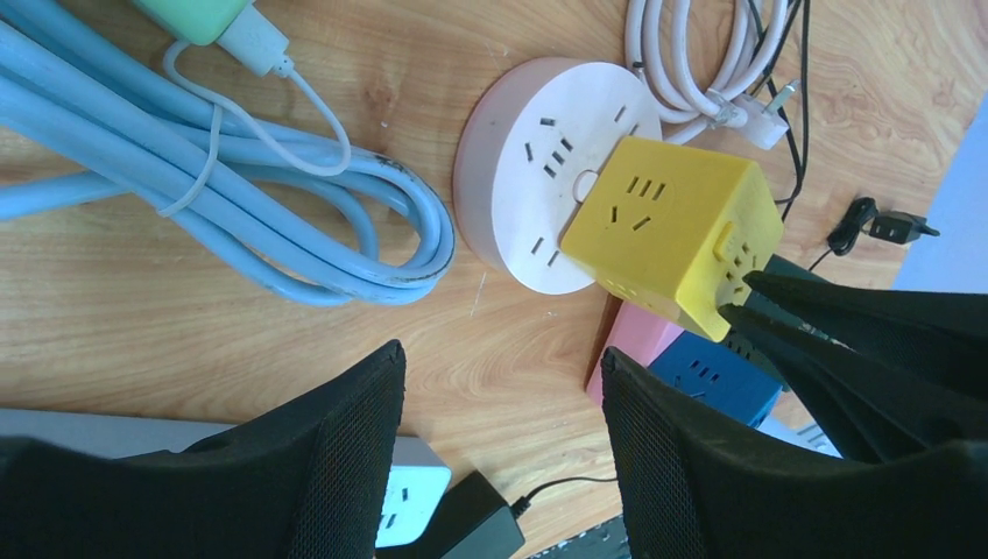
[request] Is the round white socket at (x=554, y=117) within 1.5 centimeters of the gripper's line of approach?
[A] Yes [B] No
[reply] [B] No
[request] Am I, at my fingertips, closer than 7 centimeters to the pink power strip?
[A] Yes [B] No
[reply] [B] No
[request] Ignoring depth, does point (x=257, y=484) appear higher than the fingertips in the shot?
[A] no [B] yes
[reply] [A] no
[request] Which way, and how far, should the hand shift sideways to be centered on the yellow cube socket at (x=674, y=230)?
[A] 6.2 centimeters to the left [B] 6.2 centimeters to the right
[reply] [B] 6.2 centimeters to the right
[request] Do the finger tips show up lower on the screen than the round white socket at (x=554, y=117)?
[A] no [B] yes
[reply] [B] yes
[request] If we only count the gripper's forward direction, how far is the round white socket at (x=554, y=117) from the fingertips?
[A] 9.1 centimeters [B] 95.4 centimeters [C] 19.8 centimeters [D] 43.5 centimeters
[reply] [A] 9.1 centimeters
